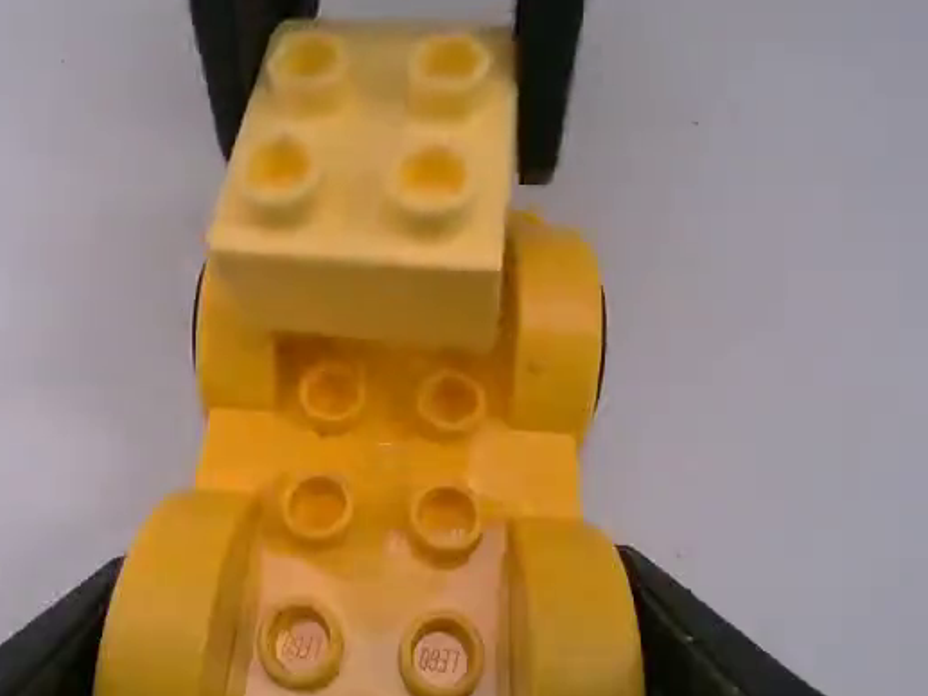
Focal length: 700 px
Compute the left/right, up/down and forward/back components of the move to the pale yellow block at x=372, y=194, in the hand frame. Answer in cm. Roughly is fine. Reply in plain English. -> Seen from the gripper's frame, the fingertips reach the pale yellow block at x=372, y=194 by moving 0 cm left, 5 cm up and 1 cm forward.
